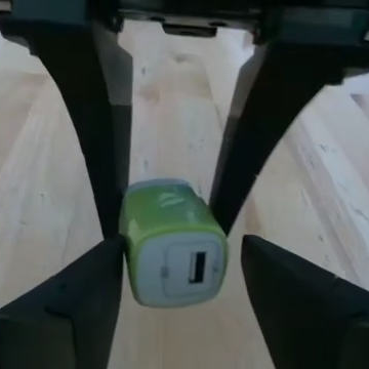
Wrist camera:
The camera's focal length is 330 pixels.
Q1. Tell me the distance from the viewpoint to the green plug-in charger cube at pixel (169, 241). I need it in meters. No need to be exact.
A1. That's 0.09 meters.

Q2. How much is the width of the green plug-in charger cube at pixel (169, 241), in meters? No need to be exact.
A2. Just about 0.03 meters.

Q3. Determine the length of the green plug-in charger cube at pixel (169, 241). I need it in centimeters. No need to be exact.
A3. Around 4 centimeters, longest side.

